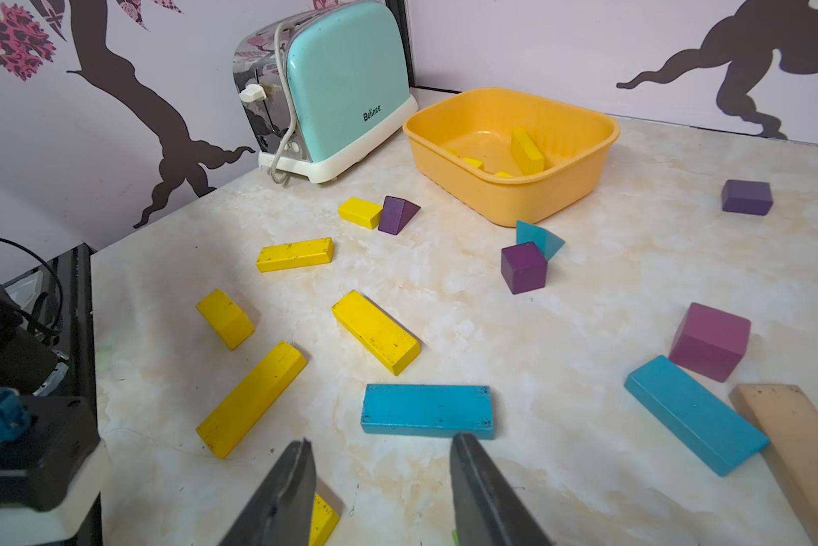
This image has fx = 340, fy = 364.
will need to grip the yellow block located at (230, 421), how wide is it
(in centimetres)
3.1
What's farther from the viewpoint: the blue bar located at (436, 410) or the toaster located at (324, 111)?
toaster
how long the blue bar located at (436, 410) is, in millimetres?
90
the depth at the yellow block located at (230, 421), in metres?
0.265
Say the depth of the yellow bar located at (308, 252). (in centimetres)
40.0
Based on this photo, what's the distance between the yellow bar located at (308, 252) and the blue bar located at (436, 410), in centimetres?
23.2
